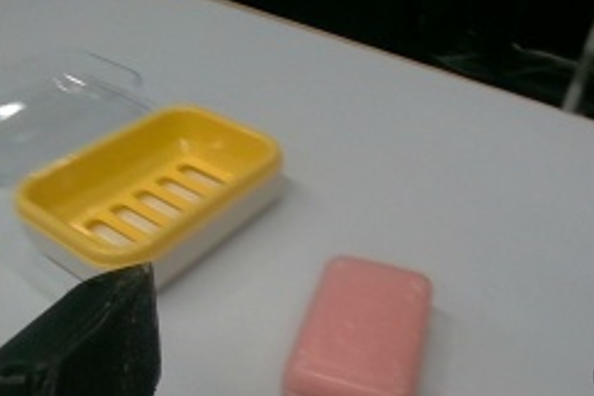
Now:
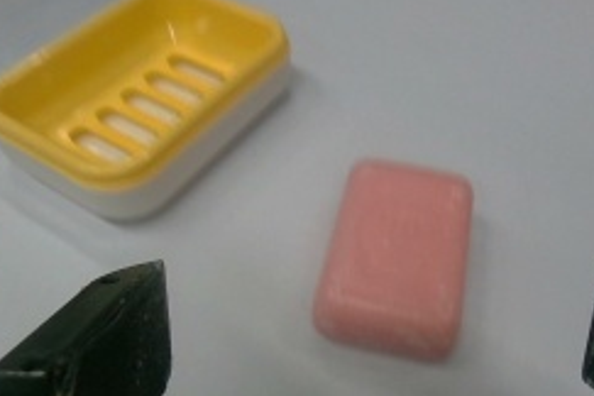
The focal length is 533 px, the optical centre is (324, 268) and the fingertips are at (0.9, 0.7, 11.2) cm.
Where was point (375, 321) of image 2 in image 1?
[335, 392]
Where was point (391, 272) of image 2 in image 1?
[352, 350]
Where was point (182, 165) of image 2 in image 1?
[179, 252]
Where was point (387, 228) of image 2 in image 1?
[352, 313]
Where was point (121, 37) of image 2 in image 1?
[140, 148]
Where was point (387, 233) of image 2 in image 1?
[352, 317]
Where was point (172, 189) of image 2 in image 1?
[168, 272]
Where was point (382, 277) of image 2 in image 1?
[345, 354]
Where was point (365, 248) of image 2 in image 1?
[331, 328]
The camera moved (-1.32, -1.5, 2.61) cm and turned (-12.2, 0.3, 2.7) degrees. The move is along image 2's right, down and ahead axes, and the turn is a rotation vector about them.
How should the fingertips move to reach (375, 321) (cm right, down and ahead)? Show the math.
Same point in image 1: (335, 392)
Lens distortion: small
Corrected for the turn = (335, 392) rotated by (12.2, -0.3, -2.7) degrees = (335, 276)
Shift in y = 276 - 321 = -45 px
Pixels from centre = 276 - 268 = 8 px
Depth = (focal length × move down - pixels from centre × move ahead) / shift = (533 × (-1.5) - 8 × 2.61) / (-45) = (-799.5 - 20.88) / (-45) = -820.38 / (-45) = 18.2 cm
Right of the camera = (x - centre x) × depth / focal length = (375 - 324) × 18.2 / 533 = 1.7 cm
Down from the camera = (y - centre y) × depth / focal length = (321 - 268) × 18.2 / 533 = 1.8 cm
From the fingertips = (right, down, depth) - fingertips = (1.7, 1.8, 18.2) - (0.9, 0.7, 11.2) = (0.8, 1.1, 7.0) cm
Would the fingertips close on that exact spot? no
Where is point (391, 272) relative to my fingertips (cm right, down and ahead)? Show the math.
Same point in image 1: (352, 350)
Lens distortion: small
Corrected for the turn = (352, 350) rotated by (12.2, -0.3, -2.7) degrees = (350, 235)
Shift in x = 350 - 391 = -41 px
Pixels from centre = 350 - 324 = 26 px
Depth = (focal length × move right - pixels from centre × move ahead) / shift = (533 × (-1.32) - 26 × 2.61) / (-41) = (-703.56 - 67.86) / (-41) = -771.42 / (-41) = 18.8 cm
Right of the camera = (x - centre x) × depth / focal length = (391 - 324) × 18.8 / 533 = 2.4 cm
Down from the camera = (y - centre y) × depth / focal length = (272 - 268) × 18.8 / 533 = 0.1 cm
From the fingertips = (right, down, depth) - fingertips = (2.4, 0.1, 18.8) - (0.9, 0.7, 11.2) = (1.5, -0.6, 7.6) cm
Would the fingertips close on that exact spot? no
